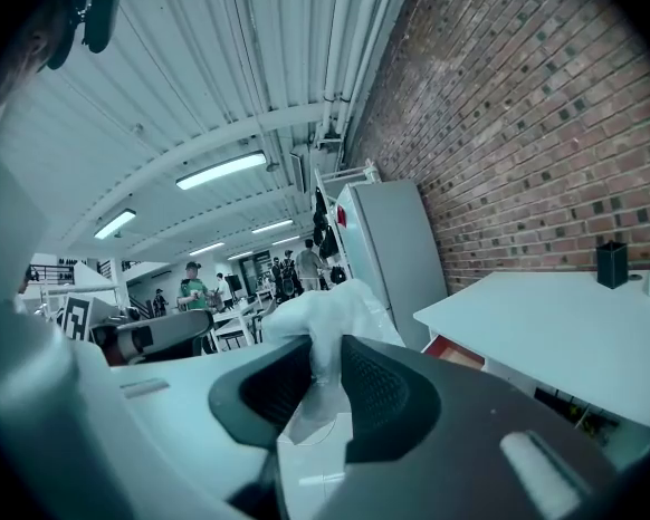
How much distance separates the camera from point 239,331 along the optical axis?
6.844ft

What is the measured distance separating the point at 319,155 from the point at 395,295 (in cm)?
209.5

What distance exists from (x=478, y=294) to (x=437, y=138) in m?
0.938

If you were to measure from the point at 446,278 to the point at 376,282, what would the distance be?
24.56 inches

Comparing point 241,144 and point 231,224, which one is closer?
point 241,144

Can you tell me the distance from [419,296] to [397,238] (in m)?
0.422

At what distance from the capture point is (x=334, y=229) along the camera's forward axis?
1541mm

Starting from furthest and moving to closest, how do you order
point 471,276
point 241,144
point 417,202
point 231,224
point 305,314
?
point 231,224 → point 241,144 → point 417,202 → point 471,276 → point 305,314

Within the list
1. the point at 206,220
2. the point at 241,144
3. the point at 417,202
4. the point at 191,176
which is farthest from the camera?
the point at 206,220

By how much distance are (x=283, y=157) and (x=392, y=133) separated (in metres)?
1.852

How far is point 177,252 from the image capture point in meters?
3.594

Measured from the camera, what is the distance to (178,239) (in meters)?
3.329

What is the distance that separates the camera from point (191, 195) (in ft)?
7.983

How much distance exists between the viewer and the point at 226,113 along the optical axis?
1.291 metres

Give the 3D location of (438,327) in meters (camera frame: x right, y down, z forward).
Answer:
(0.401, 0.243, 0.509)

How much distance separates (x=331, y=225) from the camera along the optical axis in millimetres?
1561

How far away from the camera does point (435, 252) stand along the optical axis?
3.504 ft

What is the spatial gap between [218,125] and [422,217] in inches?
89.71

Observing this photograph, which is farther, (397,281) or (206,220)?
(206,220)

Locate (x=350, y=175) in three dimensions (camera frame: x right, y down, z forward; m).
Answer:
(0.256, -0.866, 1.604)

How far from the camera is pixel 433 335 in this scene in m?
0.641

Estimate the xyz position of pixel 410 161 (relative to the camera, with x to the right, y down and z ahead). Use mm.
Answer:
(666, -772, 1112)

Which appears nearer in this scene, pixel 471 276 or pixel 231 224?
pixel 471 276
